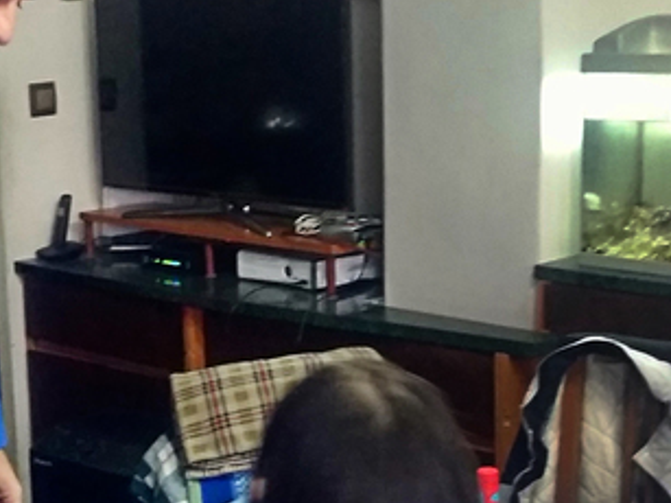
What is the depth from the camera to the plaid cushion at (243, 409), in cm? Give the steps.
Edges: (171, 399), (382, 358)
Physical span across the line of sight ≈ 37.6 cm
Span in pixels = √((382 − 171)² + (399 − 358)²) = 215 px
Focal length ≈ 1310 px
Depth = focal length × physical span ÷ span in pixels = 1310 × 37.6 ÷ 215 = 229.1 cm
